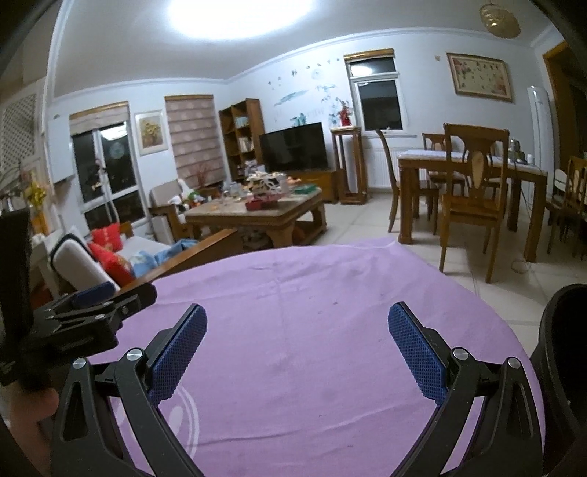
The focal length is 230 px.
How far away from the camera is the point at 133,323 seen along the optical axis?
10.22 inches

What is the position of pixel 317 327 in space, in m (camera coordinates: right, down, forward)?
(0.023, 0.082, 0.217)

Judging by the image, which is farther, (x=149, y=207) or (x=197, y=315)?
(x=149, y=207)

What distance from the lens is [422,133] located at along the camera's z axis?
8.203ft

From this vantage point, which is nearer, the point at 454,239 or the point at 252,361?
the point at 252,361

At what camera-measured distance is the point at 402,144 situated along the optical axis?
2829 millimetres

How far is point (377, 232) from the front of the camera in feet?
6.95

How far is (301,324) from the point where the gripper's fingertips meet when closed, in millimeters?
106

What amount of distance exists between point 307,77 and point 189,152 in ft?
7.71

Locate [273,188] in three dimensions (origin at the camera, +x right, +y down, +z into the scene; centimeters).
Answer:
(-21.1, -55.6, 214.5)

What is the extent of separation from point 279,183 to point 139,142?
2.42 meters

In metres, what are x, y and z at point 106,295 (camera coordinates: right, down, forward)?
(-0.194, 0.051, 0.169)

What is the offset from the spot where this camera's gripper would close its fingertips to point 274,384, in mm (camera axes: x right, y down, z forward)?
(-18, 78, 33)

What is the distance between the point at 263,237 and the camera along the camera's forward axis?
2.00 metres

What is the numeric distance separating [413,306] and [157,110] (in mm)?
4058

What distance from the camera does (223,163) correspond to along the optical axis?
13.083ft

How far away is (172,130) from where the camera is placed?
9.792 feet

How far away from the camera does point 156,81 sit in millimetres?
2486

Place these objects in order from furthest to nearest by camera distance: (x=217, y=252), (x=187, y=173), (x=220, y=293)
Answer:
(x=187, y=173) → (x=217, y=252) → (x=220, y=293)

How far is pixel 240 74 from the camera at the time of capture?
11.278 ft

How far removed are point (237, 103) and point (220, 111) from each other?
42.0 centimetres

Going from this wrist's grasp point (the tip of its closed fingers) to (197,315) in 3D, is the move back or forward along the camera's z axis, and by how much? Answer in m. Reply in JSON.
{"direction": "back", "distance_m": 0.034}

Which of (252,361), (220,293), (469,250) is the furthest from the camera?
(469,250)

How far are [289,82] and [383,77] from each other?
1584mm

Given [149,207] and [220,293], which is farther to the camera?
[149,207]

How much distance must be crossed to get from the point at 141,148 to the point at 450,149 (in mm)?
3694

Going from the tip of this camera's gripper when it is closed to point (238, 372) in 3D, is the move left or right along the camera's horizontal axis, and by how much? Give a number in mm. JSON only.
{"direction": "left", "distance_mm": 52}
